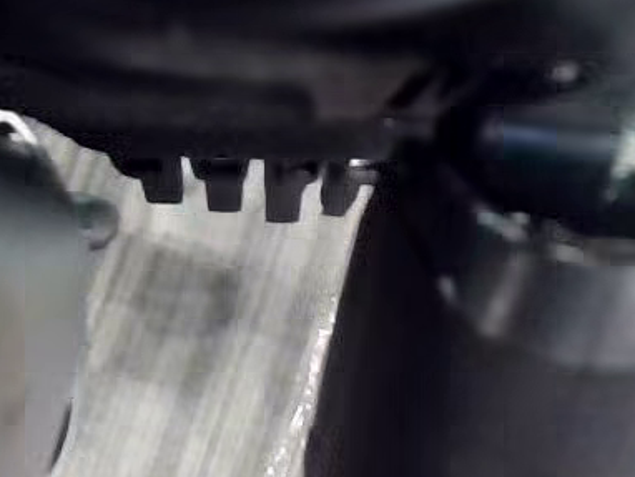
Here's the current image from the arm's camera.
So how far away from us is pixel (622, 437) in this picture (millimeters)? 51 mm
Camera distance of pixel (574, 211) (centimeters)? 5.5 cm
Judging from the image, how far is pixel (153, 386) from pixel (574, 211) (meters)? 0.594 m
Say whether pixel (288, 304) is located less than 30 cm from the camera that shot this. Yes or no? No
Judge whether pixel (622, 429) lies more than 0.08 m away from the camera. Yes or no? No
